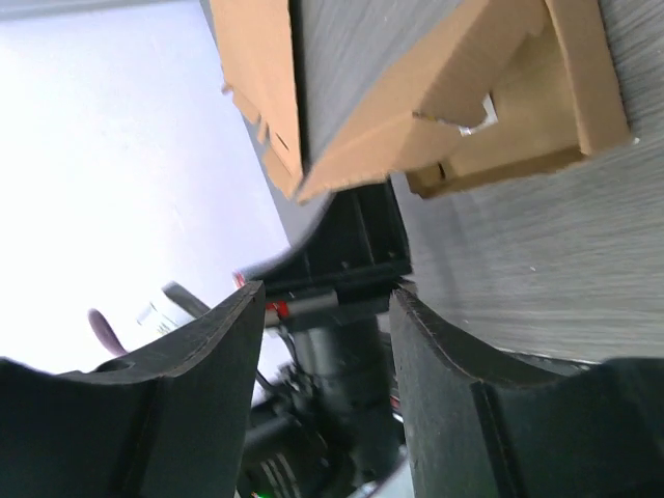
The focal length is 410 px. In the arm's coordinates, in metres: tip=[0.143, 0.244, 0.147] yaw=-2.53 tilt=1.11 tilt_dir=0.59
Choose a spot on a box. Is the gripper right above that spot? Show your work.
Box: pixel (533, 54)
Going straight down, the gripper lands at: (585, 191)
Gap right in the image ≈ -0.053 m
Gap up in the image ≈ 0.042 m
Image right, in the arm's axes = (cos(yaw), sin(yaw)) = (cos(-2.53), sin(-2.53)) = (-0.819, -0.574)
Image up, in the arm's axes = (-sin(yaw), cos(yaw)) = (0.574, -0.819)
Move = gap right * image right + gap up * image up = -0.053 * (-0.819, -0.574) + 0.042 * (0.574, -0.819) = (0.068, -0.004) m
New position = tip + move = (0.143, 0.244) + (0.068, -0.004) = (0.211, 0.240) m
Length of the move = sqrt(0.068^2 + (-0.004)^2) = 0.068 m
Lined up (within 0.02 m)? 0.068 >= 0.02, so no
